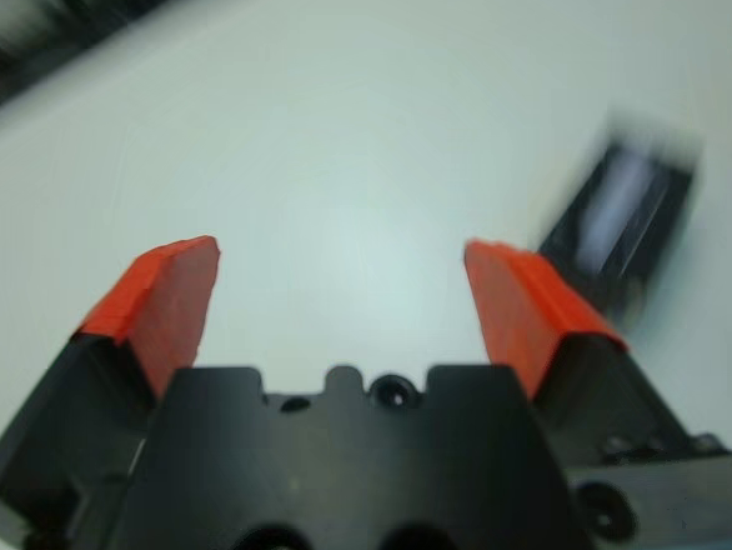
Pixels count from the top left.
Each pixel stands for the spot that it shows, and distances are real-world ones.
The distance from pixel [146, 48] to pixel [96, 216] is 0.24 m.
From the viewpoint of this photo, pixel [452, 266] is 0.23 m away.
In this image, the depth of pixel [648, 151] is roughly 0.21 m.
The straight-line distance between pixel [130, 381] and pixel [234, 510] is 0.05 m.
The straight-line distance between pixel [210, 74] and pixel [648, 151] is 0.36 m.
